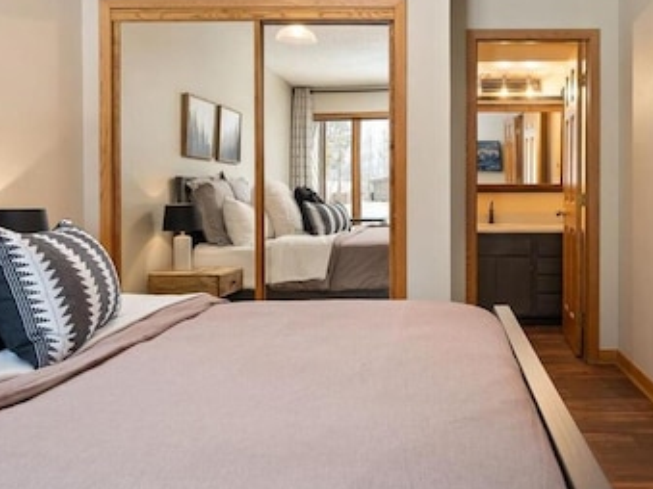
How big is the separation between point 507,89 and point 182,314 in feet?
15.6

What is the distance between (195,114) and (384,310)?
6.36ft

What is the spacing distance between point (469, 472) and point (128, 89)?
10.1 feet

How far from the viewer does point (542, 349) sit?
4.33m

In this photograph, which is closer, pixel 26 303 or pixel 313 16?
pixel 26 303

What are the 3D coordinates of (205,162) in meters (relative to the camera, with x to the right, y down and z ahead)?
(-0.68, -0.47, 3.39)

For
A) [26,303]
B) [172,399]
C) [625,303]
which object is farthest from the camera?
[625,303]

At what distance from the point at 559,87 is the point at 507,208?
1.23 m

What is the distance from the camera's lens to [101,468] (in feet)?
2.82

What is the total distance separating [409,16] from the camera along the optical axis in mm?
3151

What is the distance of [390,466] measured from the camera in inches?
34.3

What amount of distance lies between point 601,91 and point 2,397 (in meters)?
3.81

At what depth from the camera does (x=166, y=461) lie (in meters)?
0.88

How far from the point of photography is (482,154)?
5.84m

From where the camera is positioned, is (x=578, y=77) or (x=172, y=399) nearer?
(x=172, y=399)

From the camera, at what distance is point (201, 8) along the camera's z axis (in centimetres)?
324

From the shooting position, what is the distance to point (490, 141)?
5840 millimetres

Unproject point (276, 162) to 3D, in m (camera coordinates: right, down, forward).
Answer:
(-0.29, -0.48, 3.50)

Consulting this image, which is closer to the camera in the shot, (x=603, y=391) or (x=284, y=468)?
(x=284, y=468)

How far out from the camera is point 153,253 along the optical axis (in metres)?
3.40

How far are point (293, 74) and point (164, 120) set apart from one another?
2.58 ft

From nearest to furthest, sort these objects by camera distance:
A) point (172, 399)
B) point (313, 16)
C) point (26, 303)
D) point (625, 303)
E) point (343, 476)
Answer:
point (343, 476) < point (172, 399) < point (26, 303) < point (313, 16) < point (625, 303)

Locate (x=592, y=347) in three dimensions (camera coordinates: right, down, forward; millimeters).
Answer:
(1718, 656, 3980)
